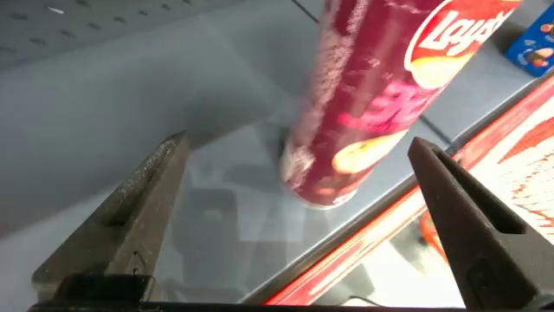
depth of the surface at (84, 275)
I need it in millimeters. 65
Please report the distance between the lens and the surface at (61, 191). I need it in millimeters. 204
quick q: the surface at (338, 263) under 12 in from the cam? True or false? True.
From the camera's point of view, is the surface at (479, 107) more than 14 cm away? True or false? True.
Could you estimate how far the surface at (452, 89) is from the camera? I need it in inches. 12.8
